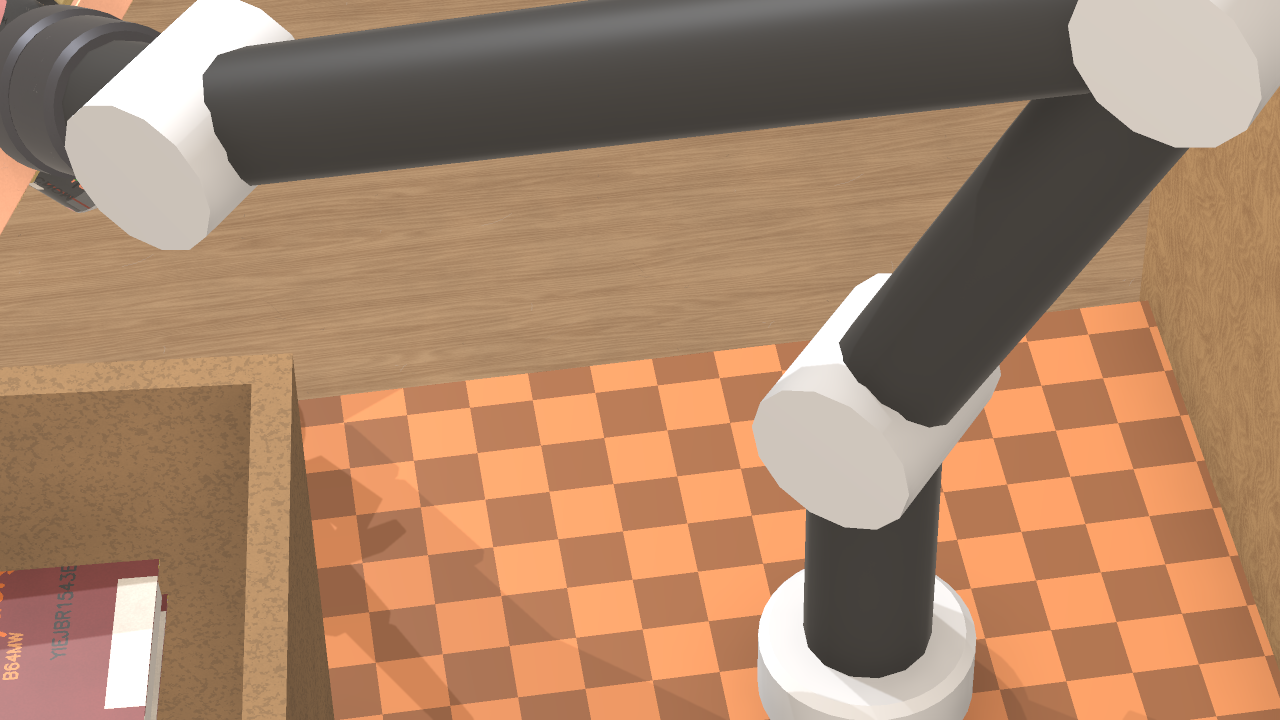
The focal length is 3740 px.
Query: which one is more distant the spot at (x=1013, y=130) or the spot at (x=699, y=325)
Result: spot at (x=699, y=325)
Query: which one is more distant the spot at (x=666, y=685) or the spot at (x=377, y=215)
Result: spot at (x=377, y=215)
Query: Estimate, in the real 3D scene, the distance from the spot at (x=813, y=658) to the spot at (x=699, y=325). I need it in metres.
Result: 1.22
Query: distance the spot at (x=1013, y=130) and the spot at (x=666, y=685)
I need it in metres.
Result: 0.34
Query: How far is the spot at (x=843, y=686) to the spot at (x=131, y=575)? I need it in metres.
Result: 0.29
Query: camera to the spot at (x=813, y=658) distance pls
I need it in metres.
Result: 1.43
